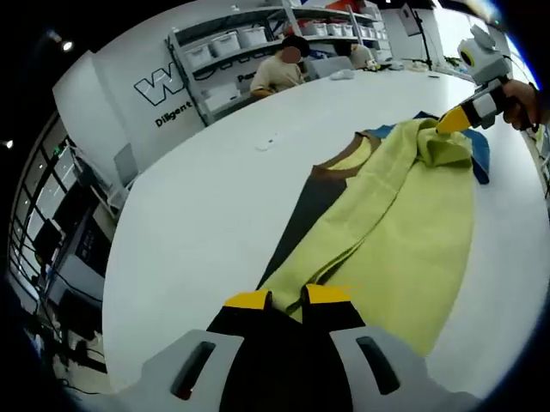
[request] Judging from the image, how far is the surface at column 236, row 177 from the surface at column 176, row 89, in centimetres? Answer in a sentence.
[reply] The 3D distance between the surface at column 236, row 177 and the surface at column 176, row 89 comes to 238.2 centimetres.
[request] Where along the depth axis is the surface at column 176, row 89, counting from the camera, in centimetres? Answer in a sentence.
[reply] The estimated depth of the surface at column 176, row 89 from the camera is 172.5 centimetres.
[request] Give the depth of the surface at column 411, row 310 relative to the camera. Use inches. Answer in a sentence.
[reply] The distance between the lens and the surface at column 411, row 310 is 3.5 inches.
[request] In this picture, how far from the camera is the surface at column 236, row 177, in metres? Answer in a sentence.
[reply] The surface at column 236, row 177 has a depth from the camera of 0.309 metres.
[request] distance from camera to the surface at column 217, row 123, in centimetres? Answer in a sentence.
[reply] From where the picture was taken, the surface at column 217, row 123 is about 76.0 centimetres away.
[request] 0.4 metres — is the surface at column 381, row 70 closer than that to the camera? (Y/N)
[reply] N.
